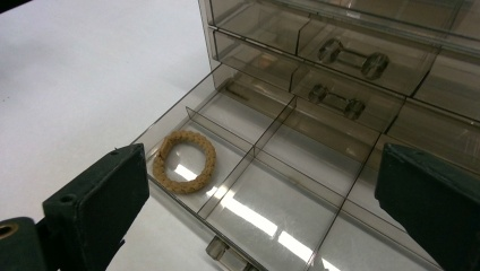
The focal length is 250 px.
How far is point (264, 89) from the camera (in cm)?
23.8
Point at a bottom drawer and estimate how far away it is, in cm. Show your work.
Pixel: (275, 206)
Edge pixels: (148, 129), (423, 251)
Size in the image = sqrt((423 - 148)^2 + (251 - 129)^2) = 301 px
True size ≈ 22.2 cm
Depth = focal length * true size / size in the image = 250 * 22.2 / 301 = 18.4 cm
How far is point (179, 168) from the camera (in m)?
0.199
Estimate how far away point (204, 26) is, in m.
0.195
